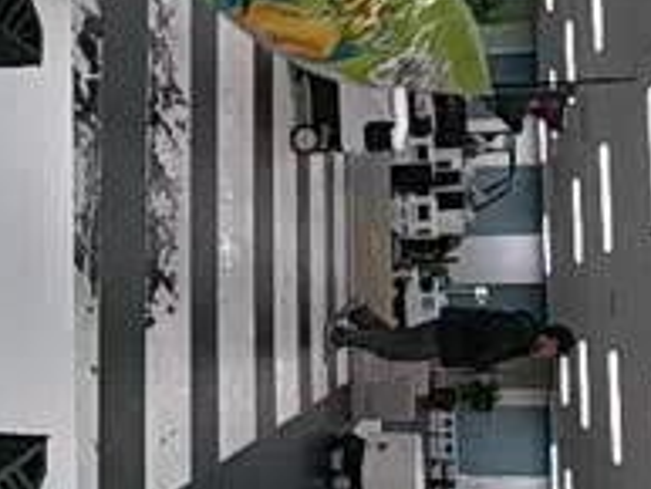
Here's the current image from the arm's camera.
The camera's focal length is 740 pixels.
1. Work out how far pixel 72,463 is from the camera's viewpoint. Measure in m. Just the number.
0.7
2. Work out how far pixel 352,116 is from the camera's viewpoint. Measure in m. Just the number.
4.5
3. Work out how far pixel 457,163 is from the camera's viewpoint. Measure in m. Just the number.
10.1
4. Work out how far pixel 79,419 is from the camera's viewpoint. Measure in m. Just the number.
2.1
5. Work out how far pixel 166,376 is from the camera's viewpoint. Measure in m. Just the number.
2.7
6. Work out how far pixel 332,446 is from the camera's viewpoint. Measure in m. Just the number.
5.6
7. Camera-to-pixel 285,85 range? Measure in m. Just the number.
4.5
